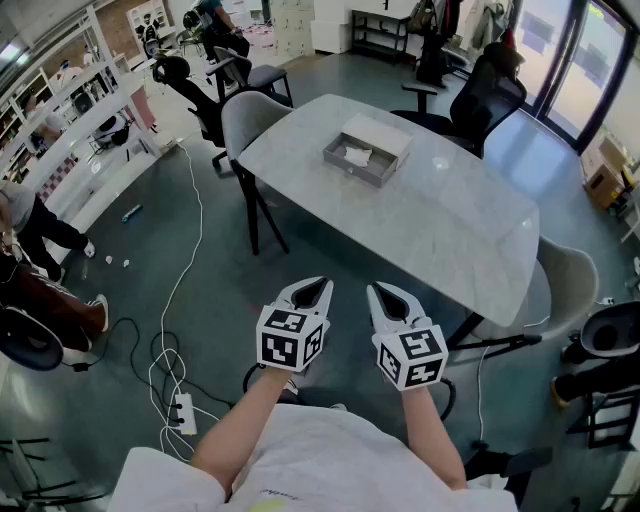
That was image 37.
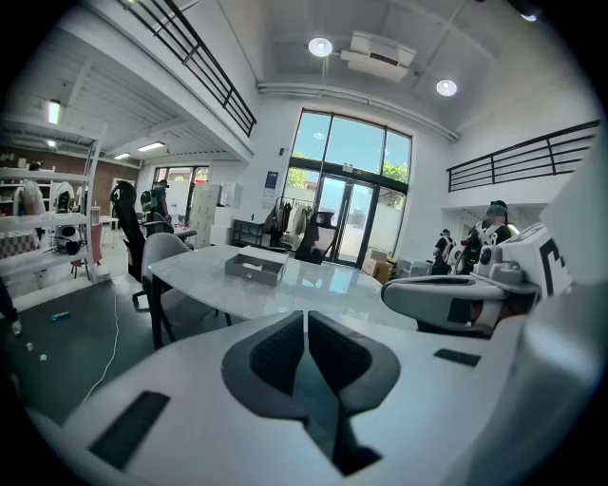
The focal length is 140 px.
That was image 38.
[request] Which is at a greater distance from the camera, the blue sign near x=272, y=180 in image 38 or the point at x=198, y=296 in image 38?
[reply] The blue sign near x=272, y=180 in image 38 is deeper.
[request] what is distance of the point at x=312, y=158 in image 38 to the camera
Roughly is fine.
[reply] Estimated at 3.7 m.
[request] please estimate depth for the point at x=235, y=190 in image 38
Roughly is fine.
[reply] Roughly 3.4 m.
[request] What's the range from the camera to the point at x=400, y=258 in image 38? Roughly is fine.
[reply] Roughly 3.2 m from the viewpoint.
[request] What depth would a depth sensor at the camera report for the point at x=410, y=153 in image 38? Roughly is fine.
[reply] I'd say 3.4 m.
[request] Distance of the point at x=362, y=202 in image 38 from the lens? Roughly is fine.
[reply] 3.8 m.
